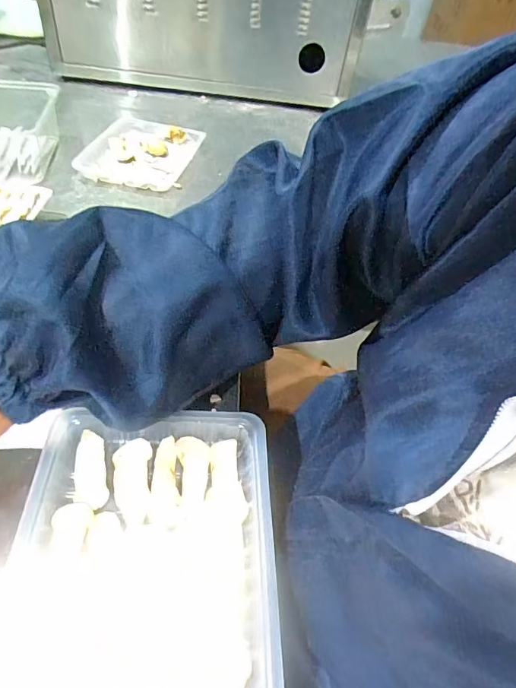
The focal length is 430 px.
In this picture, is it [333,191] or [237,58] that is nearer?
[333,191]

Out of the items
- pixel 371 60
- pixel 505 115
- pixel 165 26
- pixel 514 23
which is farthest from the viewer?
pixel 514 23

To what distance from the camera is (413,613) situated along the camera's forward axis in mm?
176

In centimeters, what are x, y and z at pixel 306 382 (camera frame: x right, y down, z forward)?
(5.4, 4.3, 48.0)

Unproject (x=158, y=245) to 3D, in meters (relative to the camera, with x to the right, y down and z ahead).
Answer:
(-0.056, -0.056, 0.246)

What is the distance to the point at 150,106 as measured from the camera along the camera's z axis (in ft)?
2.545

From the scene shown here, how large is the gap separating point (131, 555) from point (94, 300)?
15.2cm

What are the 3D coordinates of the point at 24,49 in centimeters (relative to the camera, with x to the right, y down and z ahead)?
(-43.6, -55.2, 81.2)

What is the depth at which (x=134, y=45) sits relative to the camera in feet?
2.429

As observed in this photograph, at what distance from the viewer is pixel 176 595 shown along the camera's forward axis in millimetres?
249

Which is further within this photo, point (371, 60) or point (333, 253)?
point (371, 60)

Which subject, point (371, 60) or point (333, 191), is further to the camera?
point (371, 60)

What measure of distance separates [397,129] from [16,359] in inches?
8.62

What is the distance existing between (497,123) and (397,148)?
0.151ft

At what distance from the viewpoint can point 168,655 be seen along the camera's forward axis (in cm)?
23.1

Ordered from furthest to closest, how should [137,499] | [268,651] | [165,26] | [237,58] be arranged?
1. [237,58]
2. [165,26]
3. [137,499]
4. [268,651]

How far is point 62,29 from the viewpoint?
0.693m

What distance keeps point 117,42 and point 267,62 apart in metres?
0.270

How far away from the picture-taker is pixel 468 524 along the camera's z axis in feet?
0.594

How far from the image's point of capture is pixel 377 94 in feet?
0.738

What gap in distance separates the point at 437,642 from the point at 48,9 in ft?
3.059

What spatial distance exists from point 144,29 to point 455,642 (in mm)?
889

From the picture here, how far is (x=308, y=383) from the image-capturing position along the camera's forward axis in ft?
1.577
